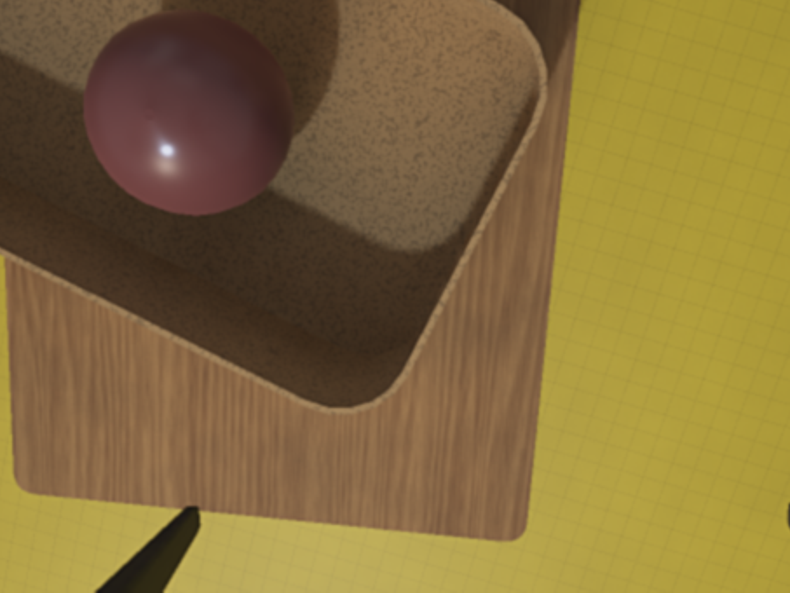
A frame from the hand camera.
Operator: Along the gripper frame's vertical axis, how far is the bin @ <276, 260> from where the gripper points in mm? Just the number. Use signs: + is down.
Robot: -9
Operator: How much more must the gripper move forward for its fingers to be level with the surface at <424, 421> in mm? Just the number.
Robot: 180
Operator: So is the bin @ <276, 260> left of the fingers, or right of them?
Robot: left
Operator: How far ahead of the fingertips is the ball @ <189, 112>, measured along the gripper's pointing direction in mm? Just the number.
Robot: 115
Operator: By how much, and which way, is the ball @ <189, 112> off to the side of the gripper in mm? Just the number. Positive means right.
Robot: -87
